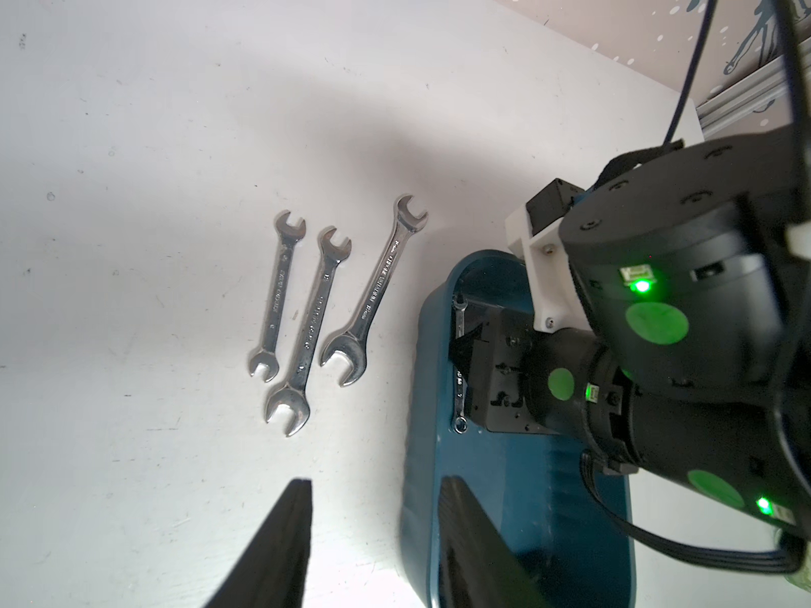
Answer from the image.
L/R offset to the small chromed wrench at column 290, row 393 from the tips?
62 mm left
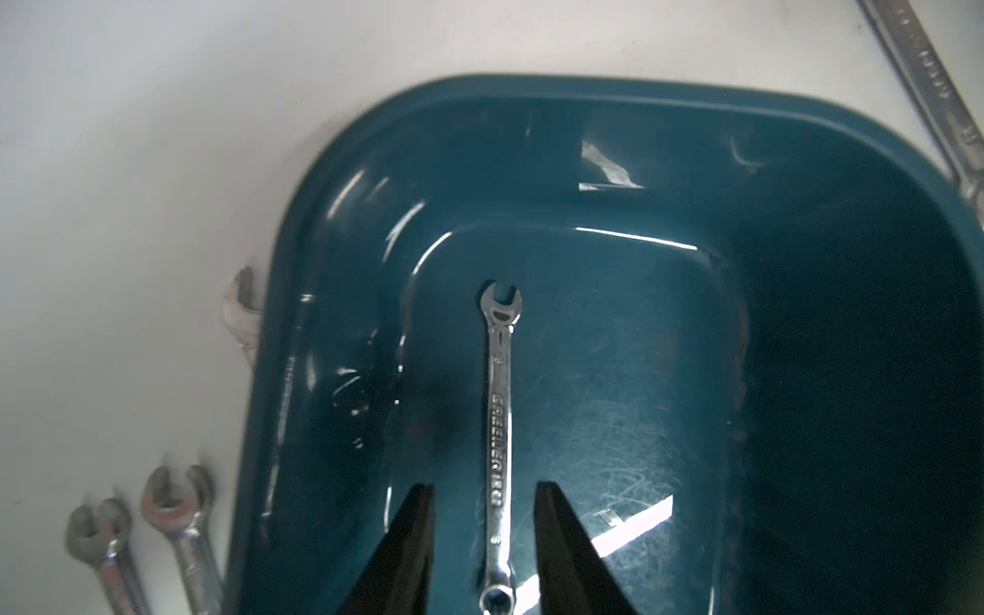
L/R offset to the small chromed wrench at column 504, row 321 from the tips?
6 mm right
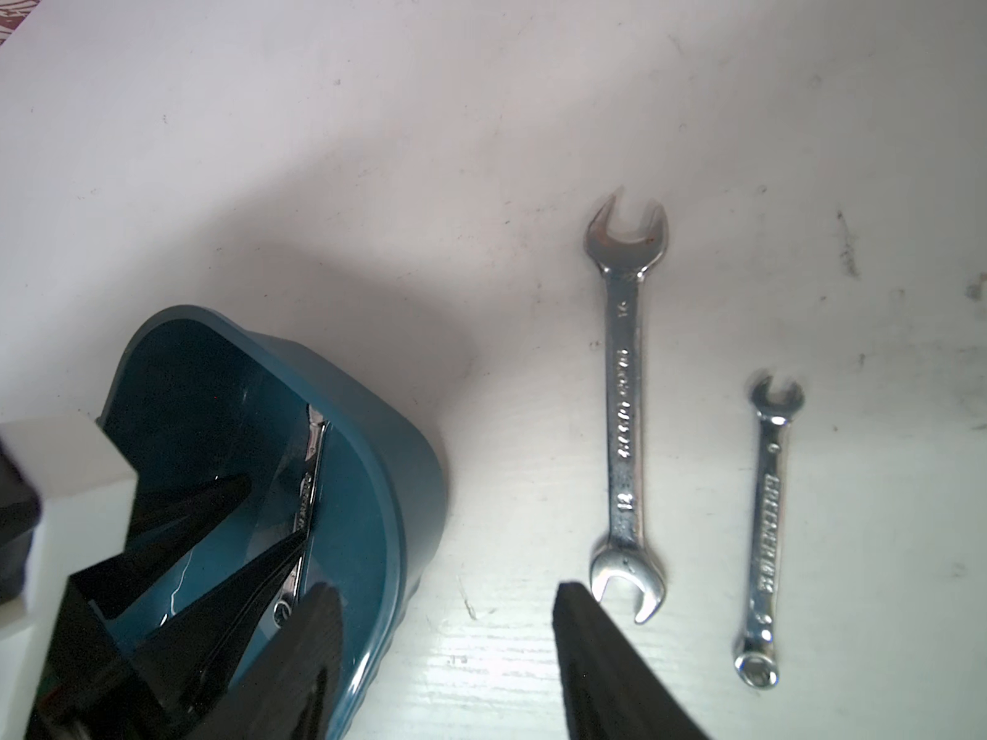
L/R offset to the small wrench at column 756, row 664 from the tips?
107 mm right
